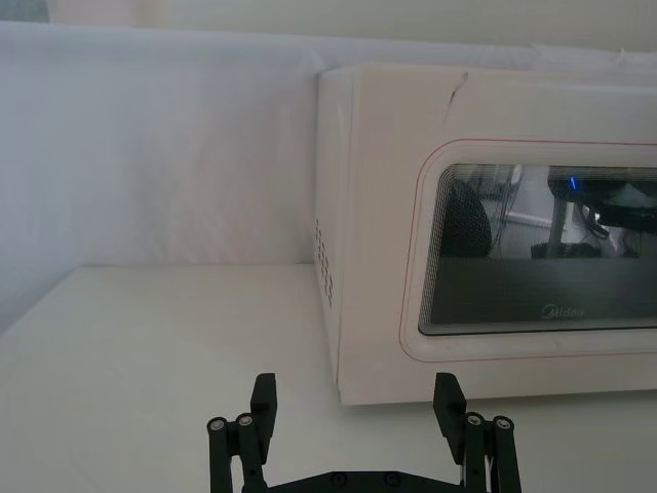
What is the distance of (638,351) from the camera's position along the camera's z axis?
1.017 feet

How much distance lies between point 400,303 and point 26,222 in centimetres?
50.6

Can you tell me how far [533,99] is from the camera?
22.9 cm

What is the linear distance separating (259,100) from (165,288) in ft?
0.84

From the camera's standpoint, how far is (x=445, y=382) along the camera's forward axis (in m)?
0.17

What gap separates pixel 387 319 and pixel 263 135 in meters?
0.32

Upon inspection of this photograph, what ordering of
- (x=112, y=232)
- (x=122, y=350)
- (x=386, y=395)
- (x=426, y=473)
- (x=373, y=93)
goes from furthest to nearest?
(x=112, y=232) > (x=122, y=350) > (x=386, y=395) > (x=426, y=473) > (x=373, y=93)

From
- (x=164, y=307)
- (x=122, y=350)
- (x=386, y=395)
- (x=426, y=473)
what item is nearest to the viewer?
(x=426, y=473)

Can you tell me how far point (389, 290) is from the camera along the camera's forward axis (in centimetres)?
27.0

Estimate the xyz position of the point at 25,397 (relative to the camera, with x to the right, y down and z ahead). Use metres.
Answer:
(-0.246, 0.121, 0.323)

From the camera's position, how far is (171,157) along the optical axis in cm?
50.7

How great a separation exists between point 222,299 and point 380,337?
25.5 cm

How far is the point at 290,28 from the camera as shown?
0.54m

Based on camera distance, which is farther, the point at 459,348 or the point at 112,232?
the point at 112,232

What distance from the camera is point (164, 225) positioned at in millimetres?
538

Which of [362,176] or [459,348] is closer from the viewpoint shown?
[362,176]

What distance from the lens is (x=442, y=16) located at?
554 mm

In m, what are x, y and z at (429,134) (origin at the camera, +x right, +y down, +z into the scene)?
(0.055, -0.064, 0.231)

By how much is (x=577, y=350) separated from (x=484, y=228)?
13.0cm

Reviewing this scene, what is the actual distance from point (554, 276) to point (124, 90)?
487mm

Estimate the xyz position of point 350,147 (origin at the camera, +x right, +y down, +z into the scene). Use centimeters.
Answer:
(1.1, -5.8, 23.7)

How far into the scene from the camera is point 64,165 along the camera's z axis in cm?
49.8

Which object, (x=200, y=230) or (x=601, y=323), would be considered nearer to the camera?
(x=601, y=323)
